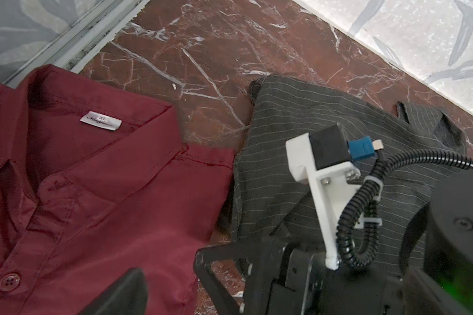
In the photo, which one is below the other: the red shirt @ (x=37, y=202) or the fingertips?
the fingertips
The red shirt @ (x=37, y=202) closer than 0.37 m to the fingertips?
yes
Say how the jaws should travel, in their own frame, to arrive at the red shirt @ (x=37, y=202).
0.194 m left, 0.061 m down and 0.115 m forward
